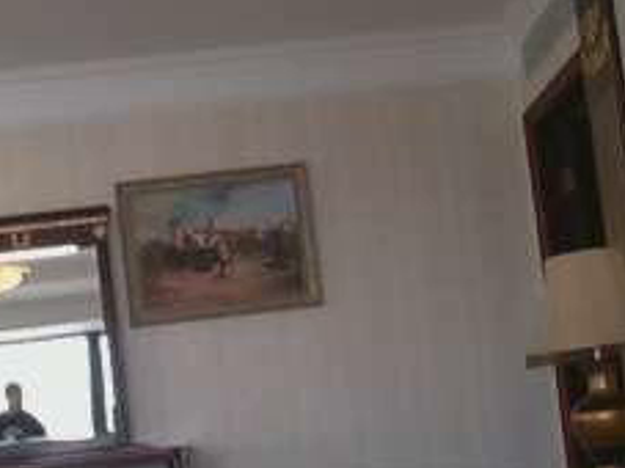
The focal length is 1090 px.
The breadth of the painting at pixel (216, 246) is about 2.6 ft.
